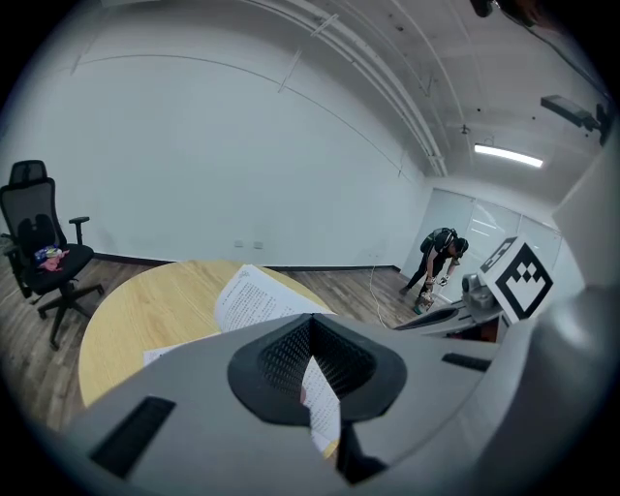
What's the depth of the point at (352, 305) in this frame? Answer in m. 1.65 m
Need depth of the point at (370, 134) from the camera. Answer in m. 1.80 m
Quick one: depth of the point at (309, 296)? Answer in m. 0.45 m
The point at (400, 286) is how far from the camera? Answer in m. 2.65 m
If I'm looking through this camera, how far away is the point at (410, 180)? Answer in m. 2.75 m
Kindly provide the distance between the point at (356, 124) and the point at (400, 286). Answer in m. 2.96 m
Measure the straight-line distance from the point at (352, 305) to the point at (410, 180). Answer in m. 2.99 m
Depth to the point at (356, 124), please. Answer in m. 1.63 m
